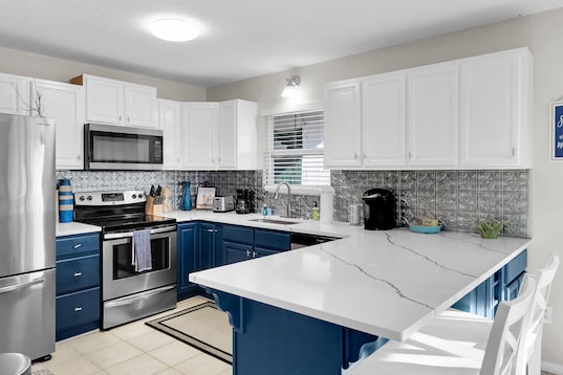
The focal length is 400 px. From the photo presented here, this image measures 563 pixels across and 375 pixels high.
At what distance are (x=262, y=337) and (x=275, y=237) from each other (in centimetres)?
183

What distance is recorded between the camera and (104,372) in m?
2.75

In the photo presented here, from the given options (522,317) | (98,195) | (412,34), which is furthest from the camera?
(98,195)

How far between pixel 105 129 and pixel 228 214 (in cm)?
155

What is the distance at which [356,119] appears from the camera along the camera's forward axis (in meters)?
3.36

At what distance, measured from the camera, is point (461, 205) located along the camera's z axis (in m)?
3.17

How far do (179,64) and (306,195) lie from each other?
73.6 inches

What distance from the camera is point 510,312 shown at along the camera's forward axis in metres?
1.22

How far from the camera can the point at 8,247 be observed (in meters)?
2.63

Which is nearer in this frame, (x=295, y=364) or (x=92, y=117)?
(x=295, y=364)

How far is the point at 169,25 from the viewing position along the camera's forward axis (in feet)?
9.52

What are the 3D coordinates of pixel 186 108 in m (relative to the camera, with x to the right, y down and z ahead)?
(-1.09, -0.90, 4.56)

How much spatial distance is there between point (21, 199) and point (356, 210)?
8.48ft

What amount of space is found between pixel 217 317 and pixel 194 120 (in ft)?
7.16

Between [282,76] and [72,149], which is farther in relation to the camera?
[282,76]

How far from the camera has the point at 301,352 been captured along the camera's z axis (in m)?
1.61

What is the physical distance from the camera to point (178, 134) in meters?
4.51

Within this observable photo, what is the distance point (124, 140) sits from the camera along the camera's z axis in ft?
12.8

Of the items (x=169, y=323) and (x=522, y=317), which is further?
(x=169, y=323)

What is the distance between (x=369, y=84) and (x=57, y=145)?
2706mm

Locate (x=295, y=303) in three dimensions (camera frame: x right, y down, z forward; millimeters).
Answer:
(47, 411, 1442)

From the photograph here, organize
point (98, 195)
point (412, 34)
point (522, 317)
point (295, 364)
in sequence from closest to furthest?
1. point (522, 317)
2. point (295, 364)
3. point (412, 34)
4. point (98, 195)

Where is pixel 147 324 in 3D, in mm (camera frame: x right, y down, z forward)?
(-1206, 1228, 3606)
